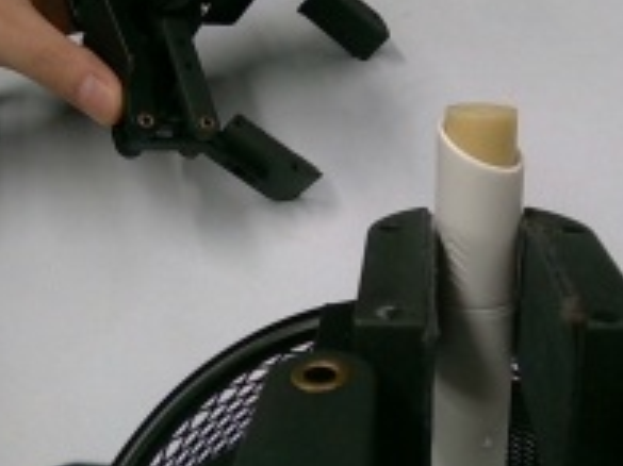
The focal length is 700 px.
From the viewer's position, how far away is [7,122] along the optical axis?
367 millimetres

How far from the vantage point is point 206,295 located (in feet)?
0.867

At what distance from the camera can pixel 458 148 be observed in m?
0.094

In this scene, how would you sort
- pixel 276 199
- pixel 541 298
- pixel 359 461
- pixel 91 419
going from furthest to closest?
1. pixel 276 199
2. pixel 91 419
3. pixel 541 298
4. pixel 359 461

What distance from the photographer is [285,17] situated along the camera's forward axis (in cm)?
37.7

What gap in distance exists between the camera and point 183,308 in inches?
10.35

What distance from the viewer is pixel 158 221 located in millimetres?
295

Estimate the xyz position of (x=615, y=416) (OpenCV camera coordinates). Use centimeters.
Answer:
(3.2, 1.9, 7.0)

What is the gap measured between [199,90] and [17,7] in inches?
2.67

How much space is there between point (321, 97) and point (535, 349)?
0.836 ft

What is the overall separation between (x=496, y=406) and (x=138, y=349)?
0.178 meters

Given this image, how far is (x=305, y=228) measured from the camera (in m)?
0.274

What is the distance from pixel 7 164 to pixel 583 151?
259mm

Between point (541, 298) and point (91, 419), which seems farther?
point (91, 419)

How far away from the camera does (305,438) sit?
0.062 metres

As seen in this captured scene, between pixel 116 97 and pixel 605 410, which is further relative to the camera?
pixel 116 97

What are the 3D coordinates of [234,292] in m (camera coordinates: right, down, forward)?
(-0.027, 0.022, 0.262)

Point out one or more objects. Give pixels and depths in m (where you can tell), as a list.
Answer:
- white tube (477, 231): 0.093 m
- mesh holder (209, 429)
